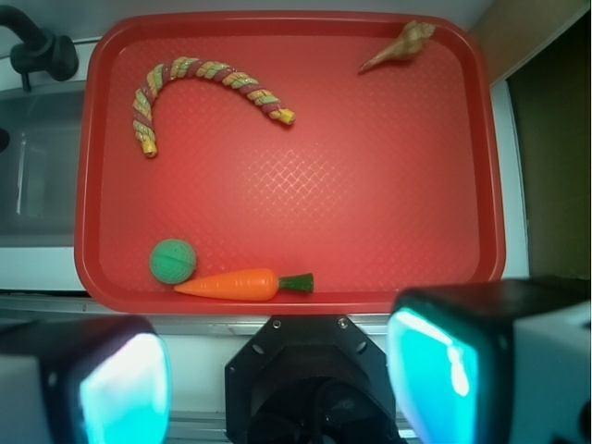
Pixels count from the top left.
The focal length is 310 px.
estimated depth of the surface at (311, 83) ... 31.0 centimeters.
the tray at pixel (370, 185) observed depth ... 30.2 centimeters.
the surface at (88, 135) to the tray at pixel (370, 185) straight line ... 28.0 centimeters.
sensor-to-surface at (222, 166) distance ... 30.0 centimeters.
